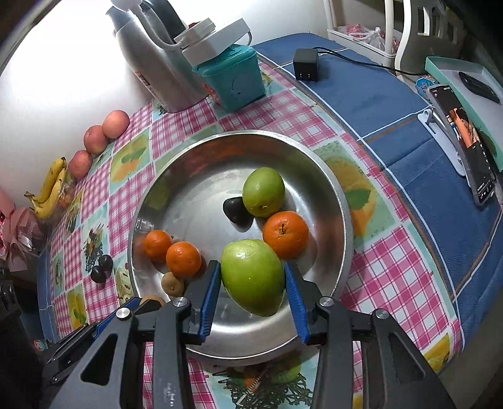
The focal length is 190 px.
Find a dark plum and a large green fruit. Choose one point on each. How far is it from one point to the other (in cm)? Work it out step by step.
Dark plum: at (236, 210), depth ≈ 18.0 cm
Large green fruit: at (253, 277), depth ≈ 10.2 cm
Difference in the image plane ≈ 4.2 cm
Depth difference = 18.0 − 10.2 = 7.8 cm
Distance = √(difference in the image plane² + depth difference²) = √(4.2² + 7.8²) = 8.9 cm
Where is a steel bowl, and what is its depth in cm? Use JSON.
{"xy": [189, 164], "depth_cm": 21.5}
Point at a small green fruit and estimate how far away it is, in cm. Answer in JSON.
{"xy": [263, 192], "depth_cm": 15.8}
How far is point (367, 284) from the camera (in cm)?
13.9
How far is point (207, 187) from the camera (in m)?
0.22
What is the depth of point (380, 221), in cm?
15.4
